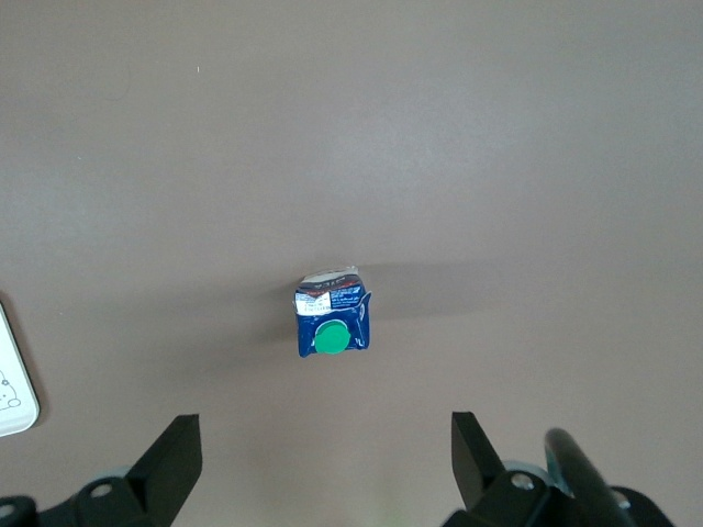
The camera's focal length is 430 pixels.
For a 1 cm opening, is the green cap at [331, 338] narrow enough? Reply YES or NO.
NO
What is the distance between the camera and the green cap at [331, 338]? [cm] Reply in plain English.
The depth is 40.5 cm.
